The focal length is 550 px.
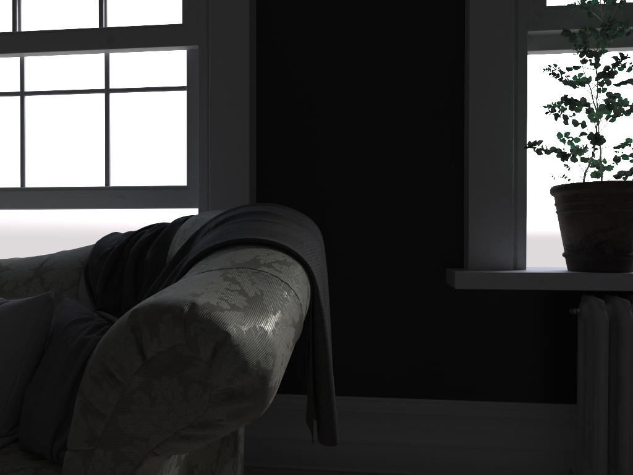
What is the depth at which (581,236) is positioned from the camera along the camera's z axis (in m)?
2.11

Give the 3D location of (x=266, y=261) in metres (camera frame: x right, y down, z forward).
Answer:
(-0.10, 0.03, 1.08)

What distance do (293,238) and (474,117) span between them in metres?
1.37

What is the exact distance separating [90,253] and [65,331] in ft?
1.38

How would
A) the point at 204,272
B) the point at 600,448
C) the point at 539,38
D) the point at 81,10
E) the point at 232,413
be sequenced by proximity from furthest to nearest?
the point at 81,10 → the point at 539,38 → the point at 600,448 → the point at 204,272 → the point at 232,413

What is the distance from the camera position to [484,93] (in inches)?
89.1

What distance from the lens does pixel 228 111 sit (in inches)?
94.3

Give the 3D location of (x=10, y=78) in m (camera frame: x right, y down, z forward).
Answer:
(-1.47, -0.82, 2.63)

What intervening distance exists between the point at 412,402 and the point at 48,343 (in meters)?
1.53

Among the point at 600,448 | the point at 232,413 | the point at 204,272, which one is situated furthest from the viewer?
the point at 600,448

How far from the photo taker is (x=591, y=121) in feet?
7.38

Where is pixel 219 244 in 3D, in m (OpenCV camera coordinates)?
(-0.21, -0.01, 1.19)

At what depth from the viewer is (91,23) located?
252 centimetres

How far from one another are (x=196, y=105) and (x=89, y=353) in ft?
4.52

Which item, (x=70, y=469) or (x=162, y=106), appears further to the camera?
(x=162, y=106)

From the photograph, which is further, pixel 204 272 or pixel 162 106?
pixel 162 106

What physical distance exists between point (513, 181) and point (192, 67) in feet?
4.94

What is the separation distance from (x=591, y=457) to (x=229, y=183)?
182 centimetres

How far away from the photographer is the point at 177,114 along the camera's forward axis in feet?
8.32

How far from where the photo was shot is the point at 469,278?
2127 millimetres

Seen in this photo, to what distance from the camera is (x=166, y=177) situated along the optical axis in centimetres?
255

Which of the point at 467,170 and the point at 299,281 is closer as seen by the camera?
the point at 299,281

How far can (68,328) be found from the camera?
1.60m
